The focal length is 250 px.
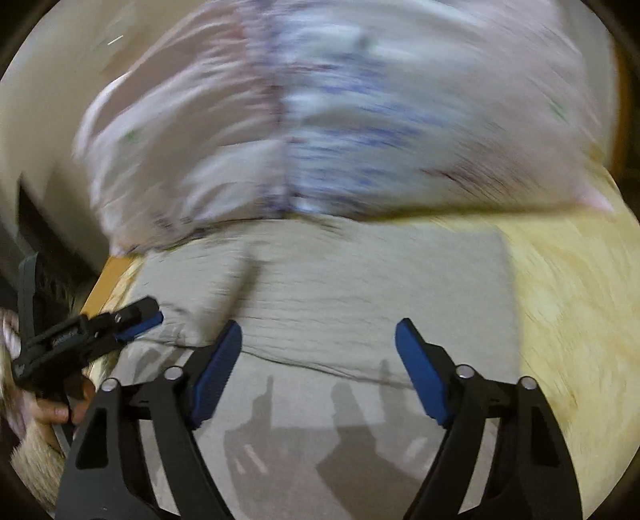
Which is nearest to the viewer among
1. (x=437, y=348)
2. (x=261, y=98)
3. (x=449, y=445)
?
(x=449, y=445)

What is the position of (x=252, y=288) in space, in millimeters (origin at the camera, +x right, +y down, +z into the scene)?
(-72, 29, 257)

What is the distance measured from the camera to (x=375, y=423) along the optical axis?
0.442 feet

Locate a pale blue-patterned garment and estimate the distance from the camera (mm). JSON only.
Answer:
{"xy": [340, 119], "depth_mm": 203}

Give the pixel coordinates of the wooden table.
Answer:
(108,285)

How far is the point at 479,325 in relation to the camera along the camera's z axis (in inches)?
6.26

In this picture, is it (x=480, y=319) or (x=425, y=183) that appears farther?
(x=425, y=183)

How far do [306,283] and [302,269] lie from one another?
0.80 inches

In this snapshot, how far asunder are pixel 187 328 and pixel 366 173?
0.26 m

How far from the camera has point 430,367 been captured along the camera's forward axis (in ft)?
0.25

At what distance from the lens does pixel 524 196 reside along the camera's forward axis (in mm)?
185

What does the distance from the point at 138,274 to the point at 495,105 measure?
581mm

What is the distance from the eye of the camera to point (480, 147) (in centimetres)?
17.0

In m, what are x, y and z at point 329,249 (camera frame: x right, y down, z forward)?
(0.010, -0.013, 0.257)

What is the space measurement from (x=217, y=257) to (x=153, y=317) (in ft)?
0.48

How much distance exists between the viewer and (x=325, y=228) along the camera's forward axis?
0.28 meters

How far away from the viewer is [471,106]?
0.15 meters

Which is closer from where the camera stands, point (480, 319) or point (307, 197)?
point (480, 319)

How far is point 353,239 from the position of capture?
0.823 feet
